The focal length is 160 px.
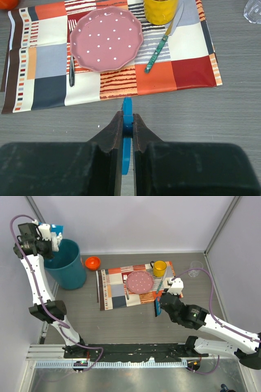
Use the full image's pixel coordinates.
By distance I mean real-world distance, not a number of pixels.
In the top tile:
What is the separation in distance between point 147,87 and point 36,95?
0.292 meters

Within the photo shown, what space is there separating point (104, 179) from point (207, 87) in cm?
37.0

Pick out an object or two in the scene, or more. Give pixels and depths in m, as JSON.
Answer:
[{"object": "blue brush", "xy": [127, 107], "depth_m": 0.143}]

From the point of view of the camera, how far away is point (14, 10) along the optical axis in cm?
48.0

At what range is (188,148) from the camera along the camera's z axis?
0.034m

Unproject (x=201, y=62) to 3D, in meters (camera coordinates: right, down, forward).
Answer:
(0.170, -0.087, 0.384)

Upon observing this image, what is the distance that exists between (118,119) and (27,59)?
44.9 cm

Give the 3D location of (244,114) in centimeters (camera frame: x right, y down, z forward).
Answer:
(25.0, 3.7, 34.9)

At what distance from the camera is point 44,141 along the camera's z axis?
383 mm

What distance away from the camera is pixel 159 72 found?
1.286 ft

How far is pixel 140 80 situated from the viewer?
0.390 metres

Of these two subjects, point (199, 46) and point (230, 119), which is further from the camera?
point (199, 46)

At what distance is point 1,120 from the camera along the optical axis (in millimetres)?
410

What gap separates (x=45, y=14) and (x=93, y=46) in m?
0.199

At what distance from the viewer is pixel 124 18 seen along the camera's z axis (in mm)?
435

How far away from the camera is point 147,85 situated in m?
0.382

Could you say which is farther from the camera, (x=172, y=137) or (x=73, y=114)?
(x=73, y=114)

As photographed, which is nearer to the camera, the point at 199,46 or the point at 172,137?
the point at 172,137
